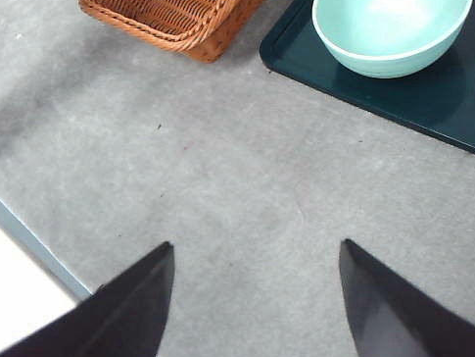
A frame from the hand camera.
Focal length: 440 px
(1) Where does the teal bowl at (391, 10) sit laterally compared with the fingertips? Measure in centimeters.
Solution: right 12.3 cm
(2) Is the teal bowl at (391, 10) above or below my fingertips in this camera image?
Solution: above
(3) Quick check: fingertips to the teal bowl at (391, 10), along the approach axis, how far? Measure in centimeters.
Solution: around 31.5 cm
